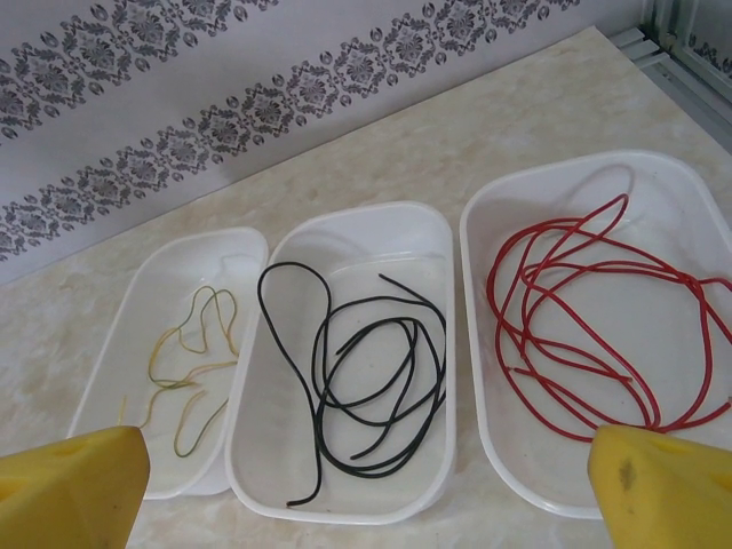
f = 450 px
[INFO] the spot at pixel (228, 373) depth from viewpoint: 0.429 m.
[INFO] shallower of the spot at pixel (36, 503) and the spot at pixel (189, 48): The spot at pixel (36, 503).
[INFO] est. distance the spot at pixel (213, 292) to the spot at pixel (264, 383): 0.172 m.
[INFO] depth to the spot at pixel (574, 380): 0.318 m.
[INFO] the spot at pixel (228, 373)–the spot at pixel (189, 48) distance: 0.336 m.
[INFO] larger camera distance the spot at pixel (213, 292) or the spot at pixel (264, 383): The spot at pixel (213, 292).
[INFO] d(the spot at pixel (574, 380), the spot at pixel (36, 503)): 0.323 m.
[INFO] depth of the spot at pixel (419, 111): 0.542 m.
